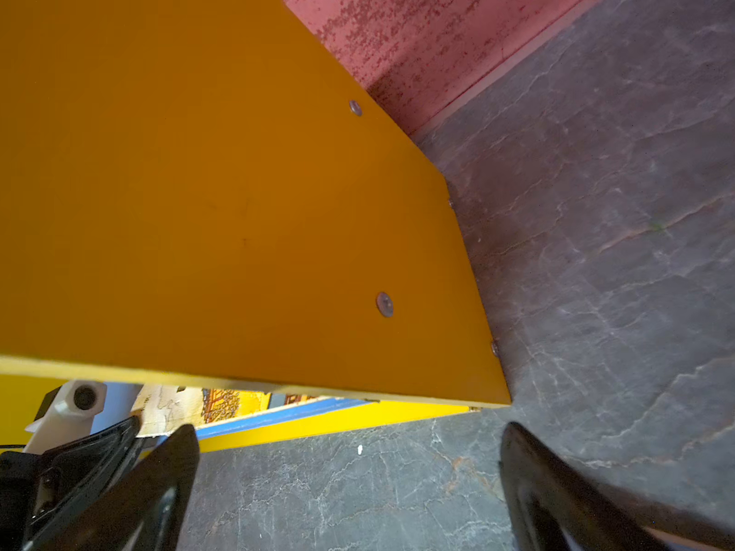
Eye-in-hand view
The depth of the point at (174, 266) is 72 mm.
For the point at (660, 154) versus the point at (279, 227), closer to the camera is the point at (279, 227).
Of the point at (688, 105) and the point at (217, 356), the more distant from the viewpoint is the point at (688, 105).
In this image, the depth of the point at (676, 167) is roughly 202 mm.
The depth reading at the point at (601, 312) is 207 mm.
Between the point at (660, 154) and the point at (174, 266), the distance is 278 mm.
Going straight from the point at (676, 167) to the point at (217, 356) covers 271 mm.
